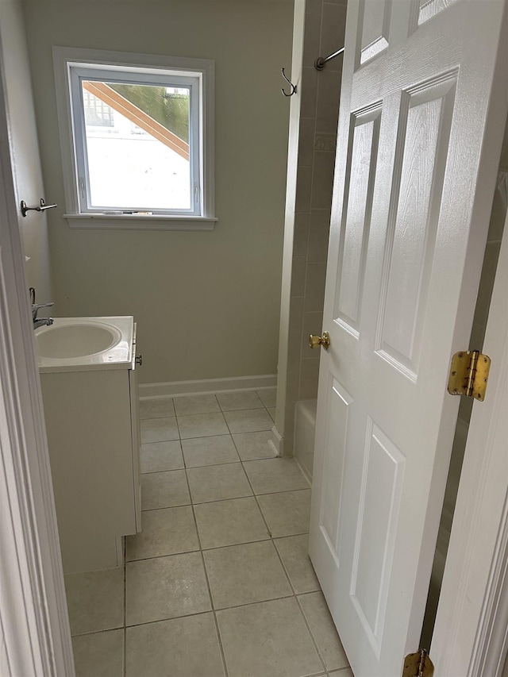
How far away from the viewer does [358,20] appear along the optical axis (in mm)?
1283

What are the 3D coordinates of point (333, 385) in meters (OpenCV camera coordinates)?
(0.26, 0.15, 1.53)

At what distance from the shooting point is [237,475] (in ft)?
7.98

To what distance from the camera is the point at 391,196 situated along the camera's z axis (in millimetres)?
1115

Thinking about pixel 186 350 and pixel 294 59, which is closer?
pixel 294 59

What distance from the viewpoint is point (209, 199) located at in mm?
3006

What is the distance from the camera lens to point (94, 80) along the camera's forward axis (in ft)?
8.98

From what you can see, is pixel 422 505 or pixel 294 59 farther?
pixel 294 59

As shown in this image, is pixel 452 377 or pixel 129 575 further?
pixel 129 575

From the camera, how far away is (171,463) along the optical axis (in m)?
2.52

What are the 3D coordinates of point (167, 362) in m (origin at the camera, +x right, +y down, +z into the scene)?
(-0.61, 0.17, 3.27)

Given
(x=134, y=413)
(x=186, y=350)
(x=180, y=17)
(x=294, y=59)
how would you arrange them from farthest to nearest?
(x=186, y=350) > (x=180, y=17) > (x=294, y=59) > (x=134, y=413)

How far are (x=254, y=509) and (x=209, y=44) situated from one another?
261cm

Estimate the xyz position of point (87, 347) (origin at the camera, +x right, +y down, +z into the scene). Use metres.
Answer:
(-0.73, 0.04, 2.03)

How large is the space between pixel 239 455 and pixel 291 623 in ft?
3.58

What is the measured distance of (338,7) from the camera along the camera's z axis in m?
2.08

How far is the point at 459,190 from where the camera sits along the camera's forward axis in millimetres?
851

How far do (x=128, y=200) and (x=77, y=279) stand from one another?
600 millimetres

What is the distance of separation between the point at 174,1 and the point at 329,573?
2976 millimetres

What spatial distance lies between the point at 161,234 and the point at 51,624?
8.22 ft

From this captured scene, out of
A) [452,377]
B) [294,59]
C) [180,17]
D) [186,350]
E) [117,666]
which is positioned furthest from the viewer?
[186,350]

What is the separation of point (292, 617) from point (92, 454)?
91cm

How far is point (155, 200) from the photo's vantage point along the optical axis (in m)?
3.02
